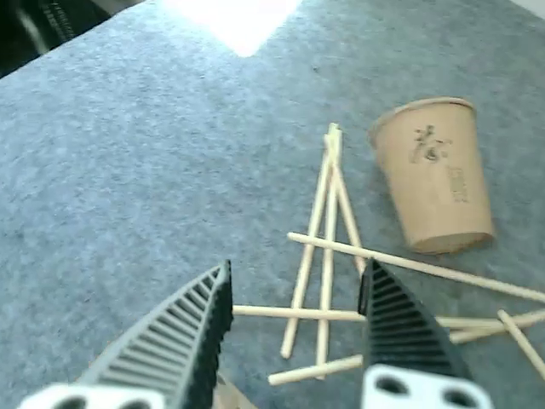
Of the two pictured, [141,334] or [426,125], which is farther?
[426,125]

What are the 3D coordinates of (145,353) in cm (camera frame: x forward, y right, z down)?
(8.7, -2.7, 3.4)

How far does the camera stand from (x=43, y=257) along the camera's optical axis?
236mm

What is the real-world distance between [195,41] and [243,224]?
15.0cm

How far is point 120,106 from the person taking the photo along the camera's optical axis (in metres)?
0.27

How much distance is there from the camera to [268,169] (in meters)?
0.26

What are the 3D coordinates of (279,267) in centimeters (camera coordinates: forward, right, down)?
(23.7, 0.9, 4.0)

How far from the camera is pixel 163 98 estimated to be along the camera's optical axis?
0.27m

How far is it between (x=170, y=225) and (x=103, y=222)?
42mm

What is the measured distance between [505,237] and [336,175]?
12.4cm

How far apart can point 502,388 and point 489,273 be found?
0.07 metres

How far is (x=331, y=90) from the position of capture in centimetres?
29.0

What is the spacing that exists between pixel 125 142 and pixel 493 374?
0.892ft

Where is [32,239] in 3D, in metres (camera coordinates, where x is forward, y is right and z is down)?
(0.239, -0.143, 0.022)

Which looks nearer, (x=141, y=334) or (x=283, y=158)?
(x=141, y=334)

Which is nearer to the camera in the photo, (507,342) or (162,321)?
(162,321)

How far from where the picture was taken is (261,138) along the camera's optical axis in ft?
0.88

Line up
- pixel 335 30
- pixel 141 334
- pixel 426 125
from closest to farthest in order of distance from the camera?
1. pixel 141 334
2. pixel 426 125
3. pixel 335 30

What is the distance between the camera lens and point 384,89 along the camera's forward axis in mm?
297

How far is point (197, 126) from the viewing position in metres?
0.27

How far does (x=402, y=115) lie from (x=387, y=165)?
31mm

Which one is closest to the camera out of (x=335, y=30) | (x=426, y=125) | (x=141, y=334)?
(x=141, y=334)

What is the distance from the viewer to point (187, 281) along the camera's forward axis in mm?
233
